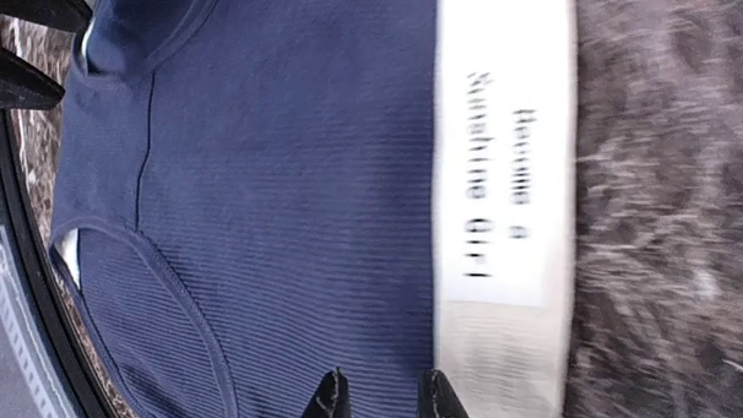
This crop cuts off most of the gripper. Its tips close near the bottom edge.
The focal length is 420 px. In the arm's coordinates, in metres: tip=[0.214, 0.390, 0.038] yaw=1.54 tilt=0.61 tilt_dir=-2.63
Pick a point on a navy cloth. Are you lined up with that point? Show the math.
Navy cloth: pixel (243, 178)
Where the gripper would land if lowered vertically: (382, 408)
Gap right in the image ≈ -0.055 m
Gap up in the image ≈ 0.060 m
Image right, in the arm's axes = (cos(yaw), sin(yaw)) = (cos(1.54), sin(1.54)) = (0.031, 1.000)
Image up, in the arm's axes = (-sin(yaw), cos(yaw)) = (-1.000, 0.031)
Move = gap right · image right + gap up · image up = -0.055 · (0.031, 1.000) + 0.060 · (-1.000, 0.031) = (-0.062, -0.053) m
New position = tip + move = (0.214, 0.390) + (-0.062, -0.053) = (0.152, 0.337) m
Length of the move = √((-0.062)² + (-0.053)²) = 0.082 m
Lined up (within 0.02 m)? 0.082 ≥ 0.02, so no
